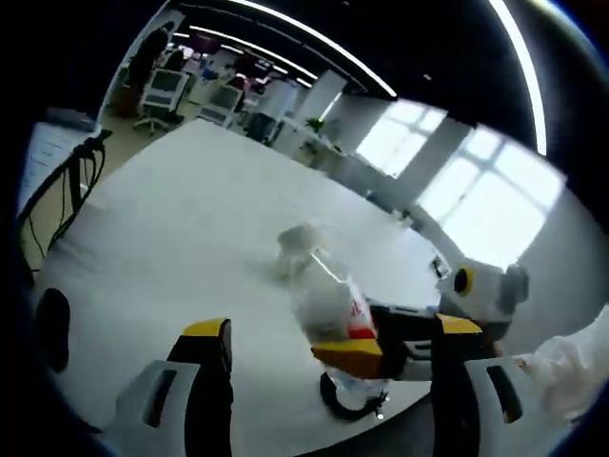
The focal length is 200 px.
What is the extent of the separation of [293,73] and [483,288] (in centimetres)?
648.8

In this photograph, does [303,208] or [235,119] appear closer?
[303,208]

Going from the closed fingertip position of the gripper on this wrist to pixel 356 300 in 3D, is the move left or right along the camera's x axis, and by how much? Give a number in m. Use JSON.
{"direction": "right", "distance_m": 0.027}

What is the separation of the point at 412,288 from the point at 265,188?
649 mm

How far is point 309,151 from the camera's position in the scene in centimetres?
427.0

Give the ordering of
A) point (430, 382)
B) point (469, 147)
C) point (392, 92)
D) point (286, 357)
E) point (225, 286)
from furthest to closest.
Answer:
point (392, 92) > point (469, 147) > point (430, 382) > point (225, 286) > point (286, 357)

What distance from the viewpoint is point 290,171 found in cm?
89.3

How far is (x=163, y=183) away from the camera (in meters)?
0.334

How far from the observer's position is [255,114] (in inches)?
91.40

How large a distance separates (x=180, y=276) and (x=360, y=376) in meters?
0.268

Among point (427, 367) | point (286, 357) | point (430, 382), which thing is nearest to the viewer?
point (427, 367)

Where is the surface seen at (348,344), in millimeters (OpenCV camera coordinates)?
(17, 78, 128)

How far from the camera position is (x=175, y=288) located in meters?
0.218

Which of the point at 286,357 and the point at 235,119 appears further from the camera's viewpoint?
the point at 235,119

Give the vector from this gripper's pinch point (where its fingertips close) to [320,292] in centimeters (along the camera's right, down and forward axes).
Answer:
(0.0, -0.9, 1.6)

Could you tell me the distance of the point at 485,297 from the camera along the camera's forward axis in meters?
0.120

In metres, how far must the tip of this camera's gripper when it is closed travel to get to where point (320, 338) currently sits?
0.032

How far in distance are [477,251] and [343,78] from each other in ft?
18.199

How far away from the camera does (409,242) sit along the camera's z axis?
1.265 metres

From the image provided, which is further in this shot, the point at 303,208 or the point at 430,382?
the point at 303,208

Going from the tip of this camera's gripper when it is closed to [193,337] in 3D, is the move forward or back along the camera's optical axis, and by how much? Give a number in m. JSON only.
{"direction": "back", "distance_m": 0.053}

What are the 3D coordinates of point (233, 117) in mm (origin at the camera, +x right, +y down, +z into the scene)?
(-1180, -1526, 2112)

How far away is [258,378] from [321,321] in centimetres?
15.7

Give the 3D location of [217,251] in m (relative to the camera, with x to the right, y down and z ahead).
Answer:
(-0.187, 0.030, 0.319)

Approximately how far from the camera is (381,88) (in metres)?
4.308

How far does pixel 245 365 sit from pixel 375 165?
4250mm

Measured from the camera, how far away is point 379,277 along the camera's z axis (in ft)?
2.024
